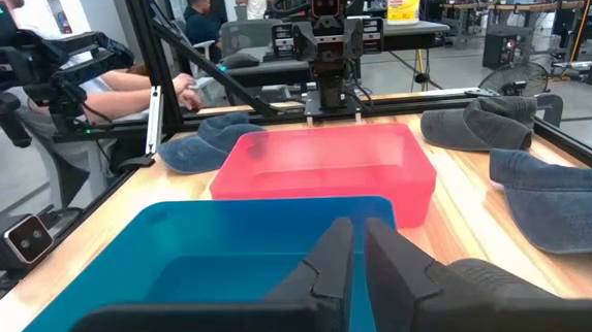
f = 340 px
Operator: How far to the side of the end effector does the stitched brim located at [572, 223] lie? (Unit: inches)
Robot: right by 9.1
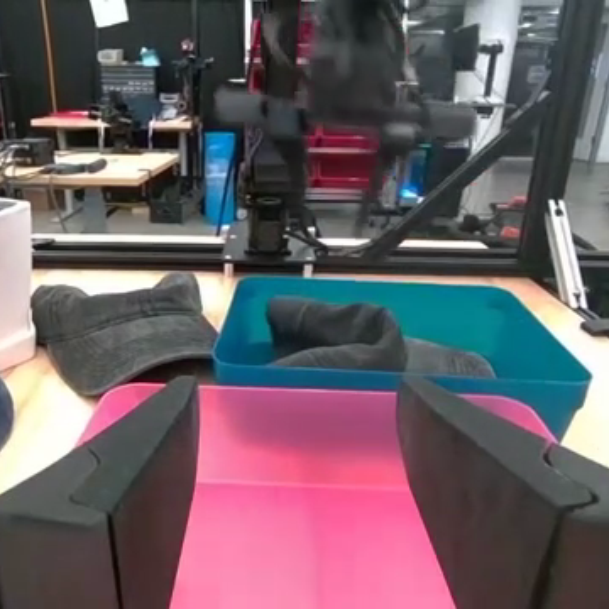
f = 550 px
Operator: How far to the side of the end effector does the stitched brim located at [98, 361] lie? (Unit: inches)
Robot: left by 5.5
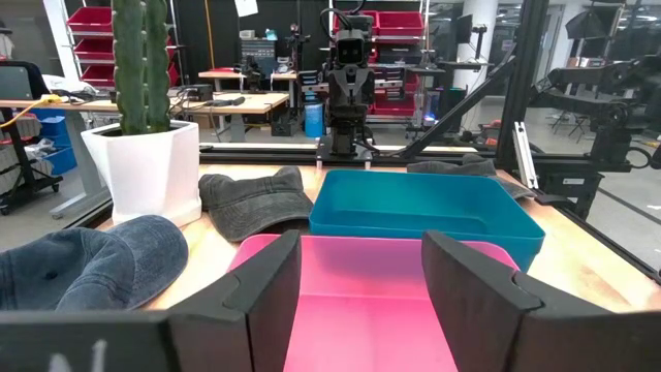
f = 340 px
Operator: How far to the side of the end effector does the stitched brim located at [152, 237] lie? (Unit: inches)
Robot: left by 8.8
